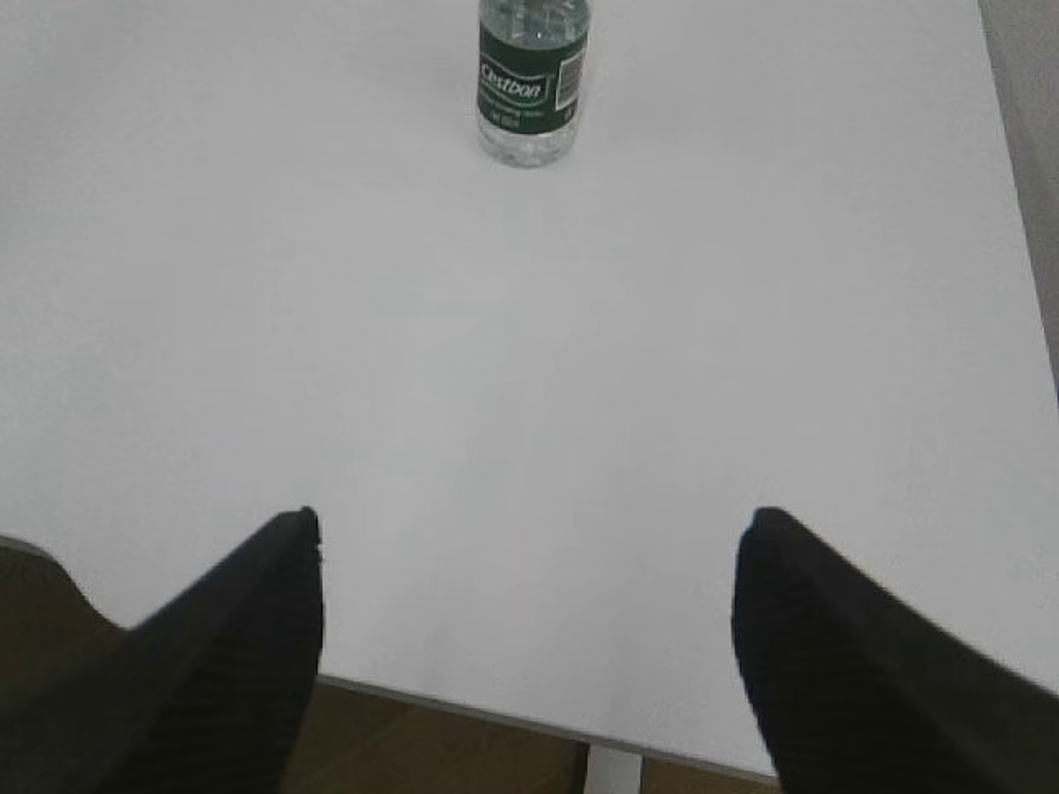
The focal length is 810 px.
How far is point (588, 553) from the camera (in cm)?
35.2
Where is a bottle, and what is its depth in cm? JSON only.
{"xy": [533, 78], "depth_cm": 42.0}
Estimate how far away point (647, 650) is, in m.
0.331
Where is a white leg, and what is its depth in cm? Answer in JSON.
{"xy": [611, 770], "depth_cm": 92.6}
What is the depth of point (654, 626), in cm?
33.6
